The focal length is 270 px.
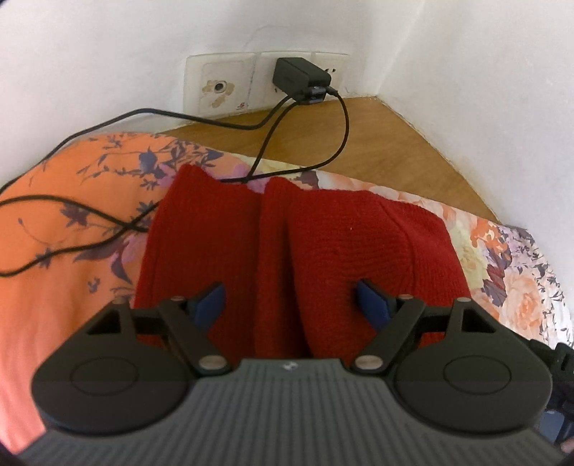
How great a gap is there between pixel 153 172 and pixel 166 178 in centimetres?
1.6

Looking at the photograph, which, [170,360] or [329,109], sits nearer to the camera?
[170,360]

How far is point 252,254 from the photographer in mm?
192

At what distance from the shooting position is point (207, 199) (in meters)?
0.208

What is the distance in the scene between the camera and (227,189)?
22.4 centimetres

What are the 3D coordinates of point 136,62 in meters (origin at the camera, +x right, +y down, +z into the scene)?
(-0.155, -0.161, 0.199)

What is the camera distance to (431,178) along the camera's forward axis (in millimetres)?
410

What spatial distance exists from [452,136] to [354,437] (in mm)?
550

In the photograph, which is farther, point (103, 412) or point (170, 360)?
point (170, 360)

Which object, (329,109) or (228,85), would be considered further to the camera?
(329,109)

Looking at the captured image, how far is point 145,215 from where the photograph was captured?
21.5 centimetres

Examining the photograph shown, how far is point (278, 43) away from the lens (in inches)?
11.42

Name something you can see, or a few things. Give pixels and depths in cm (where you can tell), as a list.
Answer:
- red knitted garment (293, 243)
- black charger (300, 80): 28.9 cm
- floral orange bedsheet (64, 229): 17.6 cm
- wall socket strip (229, 84): 29.7 cm

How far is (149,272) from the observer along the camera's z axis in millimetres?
154

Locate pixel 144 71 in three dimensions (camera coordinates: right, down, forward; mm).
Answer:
(-152, -157, 214)

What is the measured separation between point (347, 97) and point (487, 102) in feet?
0.912

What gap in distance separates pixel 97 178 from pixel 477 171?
600 millimetres

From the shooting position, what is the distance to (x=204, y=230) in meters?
0.190
